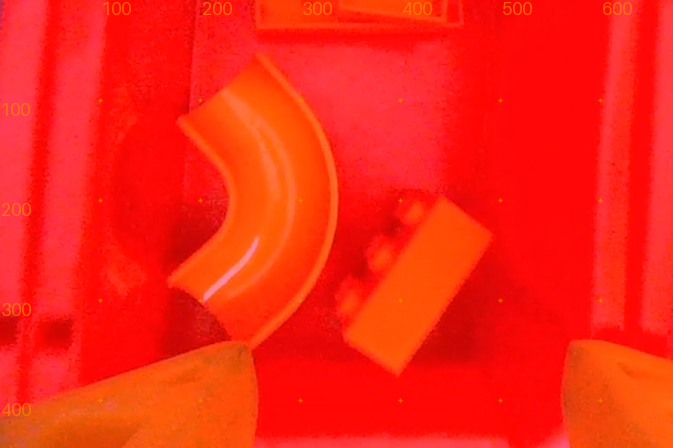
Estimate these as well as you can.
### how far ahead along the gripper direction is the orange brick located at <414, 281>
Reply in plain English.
Around 6.5 cm to go.

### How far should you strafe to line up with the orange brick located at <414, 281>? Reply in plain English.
Something like 0.2 cm right.

